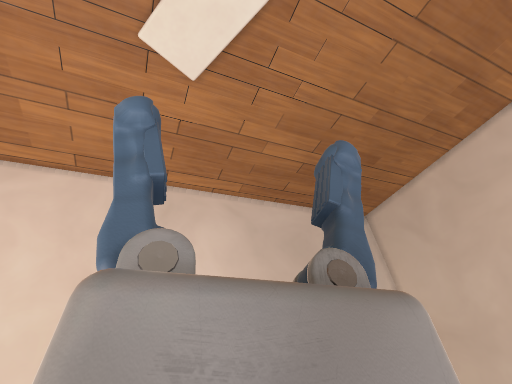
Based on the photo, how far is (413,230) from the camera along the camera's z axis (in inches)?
76.97

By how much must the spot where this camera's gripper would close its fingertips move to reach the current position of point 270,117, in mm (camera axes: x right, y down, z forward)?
(82, -375, 1288)

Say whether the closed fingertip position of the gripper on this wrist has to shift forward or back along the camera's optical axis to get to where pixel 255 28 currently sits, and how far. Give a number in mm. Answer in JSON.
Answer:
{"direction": "forward", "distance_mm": 934}

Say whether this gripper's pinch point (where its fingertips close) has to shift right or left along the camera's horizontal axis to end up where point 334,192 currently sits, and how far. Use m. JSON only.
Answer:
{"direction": "right", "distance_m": 0.035}

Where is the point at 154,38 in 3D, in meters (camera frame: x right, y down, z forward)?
(-0.393, -0.594, 1.018)

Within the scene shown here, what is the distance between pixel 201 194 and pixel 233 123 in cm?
61.2

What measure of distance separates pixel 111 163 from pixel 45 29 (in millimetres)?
711

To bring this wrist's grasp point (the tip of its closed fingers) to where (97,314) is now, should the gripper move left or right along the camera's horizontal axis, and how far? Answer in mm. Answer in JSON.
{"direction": "left", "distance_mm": 19}

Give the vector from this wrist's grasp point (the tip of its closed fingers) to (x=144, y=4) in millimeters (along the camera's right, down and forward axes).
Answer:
(-397, -652, 828)

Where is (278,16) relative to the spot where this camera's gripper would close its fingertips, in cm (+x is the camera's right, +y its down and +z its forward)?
(9.3, -66.4, 91.0)

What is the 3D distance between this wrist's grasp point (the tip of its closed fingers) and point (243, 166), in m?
1.573

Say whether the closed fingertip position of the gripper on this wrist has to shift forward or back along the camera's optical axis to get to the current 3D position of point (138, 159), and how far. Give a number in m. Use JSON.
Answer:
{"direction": "back", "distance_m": 0.037}

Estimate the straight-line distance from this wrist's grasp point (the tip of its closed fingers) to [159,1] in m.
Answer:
1.113

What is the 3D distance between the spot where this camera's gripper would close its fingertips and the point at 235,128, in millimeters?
1361

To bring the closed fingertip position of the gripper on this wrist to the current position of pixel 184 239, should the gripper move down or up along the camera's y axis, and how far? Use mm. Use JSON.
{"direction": "down", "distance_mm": 37}

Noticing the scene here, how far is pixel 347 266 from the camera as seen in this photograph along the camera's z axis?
77mm

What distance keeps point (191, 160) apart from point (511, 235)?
1841 mm

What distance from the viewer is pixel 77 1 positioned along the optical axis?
0.919 metres

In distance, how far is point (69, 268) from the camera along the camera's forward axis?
1242 millimetres

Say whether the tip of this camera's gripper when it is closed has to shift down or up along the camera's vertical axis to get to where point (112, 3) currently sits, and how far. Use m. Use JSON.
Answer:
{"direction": "up", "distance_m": 0.646}
